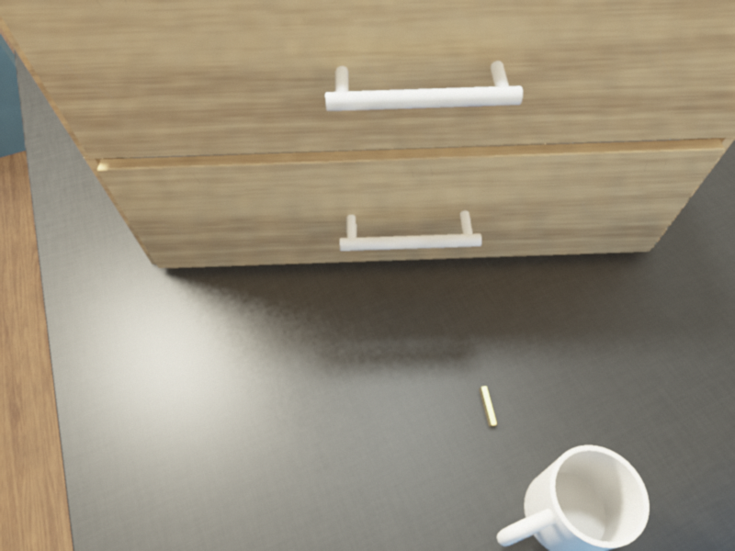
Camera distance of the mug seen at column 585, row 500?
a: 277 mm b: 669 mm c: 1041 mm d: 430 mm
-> d
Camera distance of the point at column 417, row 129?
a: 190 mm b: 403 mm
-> b
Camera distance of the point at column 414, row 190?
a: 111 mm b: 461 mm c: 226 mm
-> b
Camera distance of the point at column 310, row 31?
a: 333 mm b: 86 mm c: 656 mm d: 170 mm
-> a
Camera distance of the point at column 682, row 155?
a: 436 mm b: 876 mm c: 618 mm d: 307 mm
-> a
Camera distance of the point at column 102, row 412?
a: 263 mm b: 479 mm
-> b
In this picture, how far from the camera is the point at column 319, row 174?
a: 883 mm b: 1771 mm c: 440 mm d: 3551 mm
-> c
